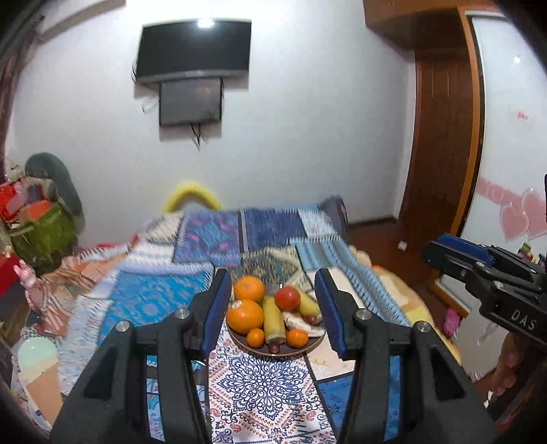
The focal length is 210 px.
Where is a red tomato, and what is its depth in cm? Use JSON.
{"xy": [287, 298], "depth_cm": 37.0}
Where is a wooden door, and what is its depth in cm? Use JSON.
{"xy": [441, 143], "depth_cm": 141.1}
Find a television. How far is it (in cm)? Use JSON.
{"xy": [193, 48], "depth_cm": 88.2}
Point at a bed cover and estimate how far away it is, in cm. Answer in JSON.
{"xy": [260, 386], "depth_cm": 25.3}
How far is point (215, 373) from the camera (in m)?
0.27
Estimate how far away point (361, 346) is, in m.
0.07
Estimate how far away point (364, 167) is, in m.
1.76
